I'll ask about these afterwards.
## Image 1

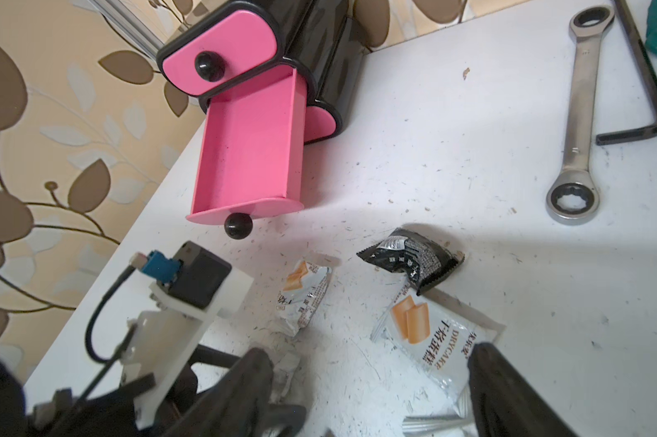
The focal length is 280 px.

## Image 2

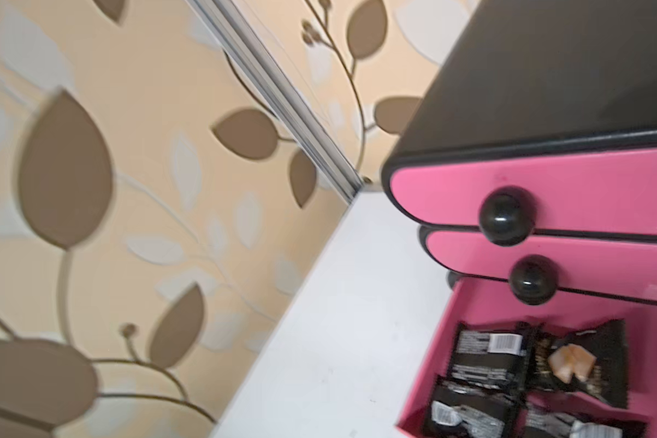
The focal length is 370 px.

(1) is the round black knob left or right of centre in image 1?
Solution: left
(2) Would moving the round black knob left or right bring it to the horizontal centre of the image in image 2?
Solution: left
